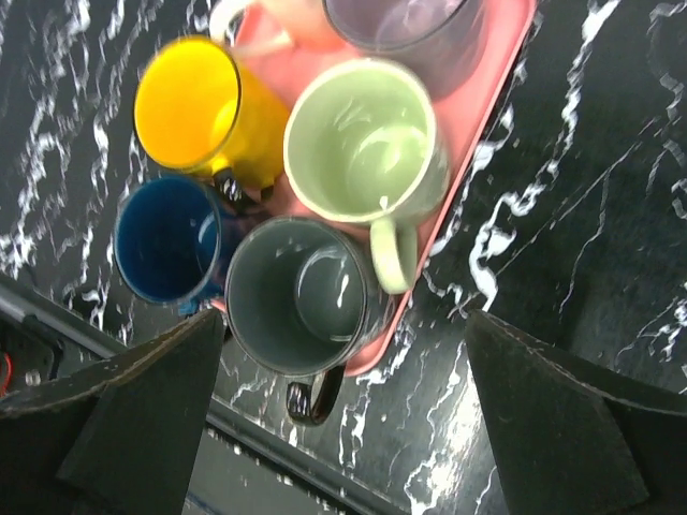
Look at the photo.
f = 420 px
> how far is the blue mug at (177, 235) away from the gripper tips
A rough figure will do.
About 23cm.
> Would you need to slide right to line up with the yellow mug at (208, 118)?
No.
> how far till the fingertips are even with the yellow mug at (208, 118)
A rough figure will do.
About 23cm.
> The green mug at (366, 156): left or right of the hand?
Right.
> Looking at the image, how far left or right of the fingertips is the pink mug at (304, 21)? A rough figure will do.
3cm left.
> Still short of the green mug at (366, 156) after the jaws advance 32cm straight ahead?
No.
